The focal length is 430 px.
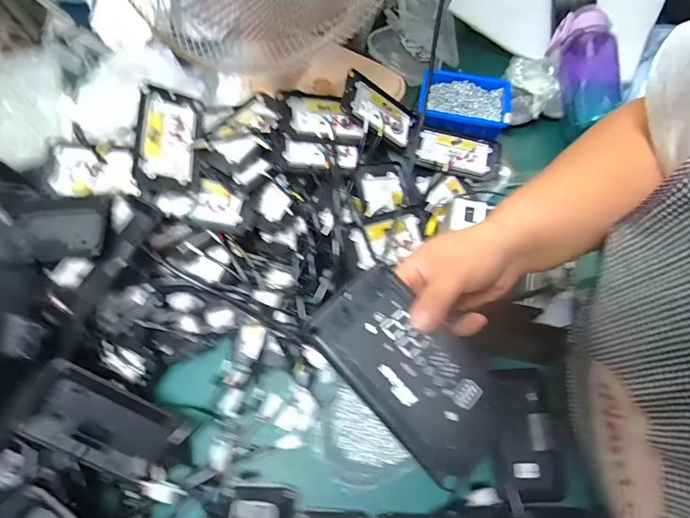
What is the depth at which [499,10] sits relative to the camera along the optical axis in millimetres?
800

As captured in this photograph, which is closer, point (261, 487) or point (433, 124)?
point (261, 487)

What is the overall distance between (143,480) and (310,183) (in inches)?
17.21

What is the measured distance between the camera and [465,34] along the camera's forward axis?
0.779 m

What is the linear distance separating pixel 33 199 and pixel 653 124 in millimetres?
707

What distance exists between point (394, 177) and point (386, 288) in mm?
361

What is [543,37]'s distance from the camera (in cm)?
83.6

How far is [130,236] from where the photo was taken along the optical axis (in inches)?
22.80

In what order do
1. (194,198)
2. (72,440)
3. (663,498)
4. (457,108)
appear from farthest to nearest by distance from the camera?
(457,108)
(194,198)
(72,440)
(663,498)

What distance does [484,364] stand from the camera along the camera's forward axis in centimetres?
58.9

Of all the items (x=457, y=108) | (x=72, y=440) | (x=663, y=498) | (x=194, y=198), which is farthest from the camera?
(x=457, y=108)

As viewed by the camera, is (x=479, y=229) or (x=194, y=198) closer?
(x=479, y=229)

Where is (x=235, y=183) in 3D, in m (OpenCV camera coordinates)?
(-0.158, -0.110, 0.619)

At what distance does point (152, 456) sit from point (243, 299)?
22.0 cm

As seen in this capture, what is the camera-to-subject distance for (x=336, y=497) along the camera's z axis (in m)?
0.543

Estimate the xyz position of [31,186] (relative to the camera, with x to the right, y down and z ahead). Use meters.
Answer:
(-0.420, -0.098, 0.582)

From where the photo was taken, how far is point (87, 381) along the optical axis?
1.700ft

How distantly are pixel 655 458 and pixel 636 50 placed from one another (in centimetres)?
95.9

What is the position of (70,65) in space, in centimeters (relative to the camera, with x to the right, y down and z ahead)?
(-43.6, -30.9, 68.2)

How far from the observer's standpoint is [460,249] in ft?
1.083

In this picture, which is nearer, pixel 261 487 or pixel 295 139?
pixel 261 487

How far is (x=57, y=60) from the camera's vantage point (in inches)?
26.89

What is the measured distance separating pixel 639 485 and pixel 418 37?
774 millimetres
